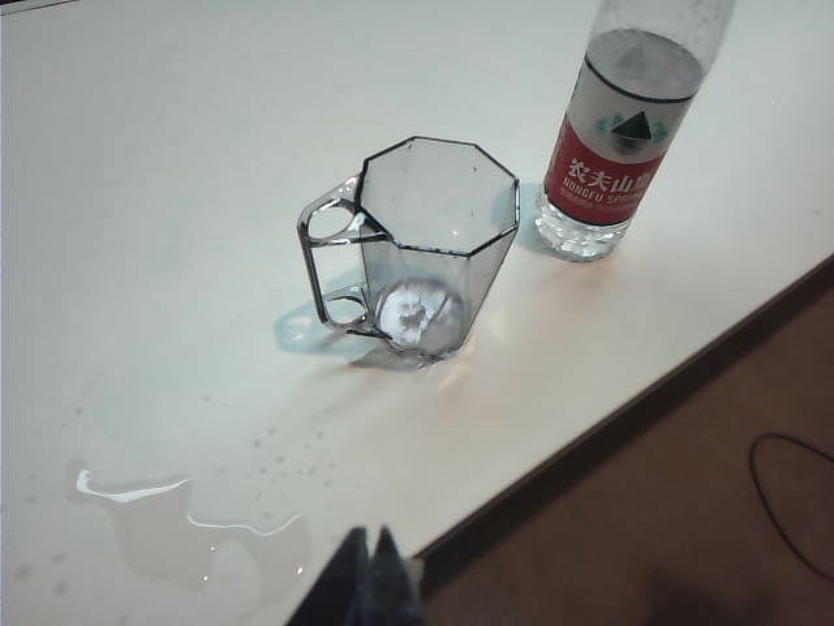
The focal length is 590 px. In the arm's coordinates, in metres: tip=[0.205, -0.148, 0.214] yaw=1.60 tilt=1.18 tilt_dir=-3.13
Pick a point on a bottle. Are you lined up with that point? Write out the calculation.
Bottle: pixel (619, 145)
Spot straight below the gripper: below the picture
Error right in the picture ≈ 0.118 m
Error up in the picture ≈ 0.255 m
Picture right, in the arm's axes = (cos(yaw), sin(yaw)) = (cos(1.60), sin(1.60)) = (-0.029, 1.000)
Picture up, in the arm's axes = (-sin(yaw), cos(yaw)) = (-1.000, -0.029)
Move = error right · picture right + error up · picture up = 0.118 · (-0.029, 1.000) + 0.255 · (-1.000, -0.029) = (-0.258, 0.111) m
New position = tip + move = (0.205, -0.148) + (-0.258, 0.111) = (-0.053, -0.037) m
Distance to move = √((-0.258)² + 0.111²) = 0.281 m
Lined up (within 0.02 m)? 0.281 ≥ 0.02, so no
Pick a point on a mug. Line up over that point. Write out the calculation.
Mug: pixel (424, 249)
Spot straight below the gripper: below the picture
Error right in the picture ≈ 0.011 m
Error up in the picture ≈ 0.160 m
Picture right, in the arm's axes = (cos(yaw), sin(yaw)) = (cos(1.60), sin(1.60)) = (-0.029, 1.000)
Picture up, in the arm's axes = (-sin(yaw), cos(yaw)) = (-1.000, -0.029)
Move = error right · picture right + error up · picture up = 0.011 · (-0.029, 1.000) + 0.160 · (-1.000, -0.029) = (-0.160, 0.006) m
New position = tip + move = (0.205, -0.148) + (-0.160, 0.006) = (0.045, -0.142) m
Distance to move = √((-0.160)² + 0.006²) = 0.160 m
Lined up already (within 0.02 m)? 0.160 ≥ 0.02, so no
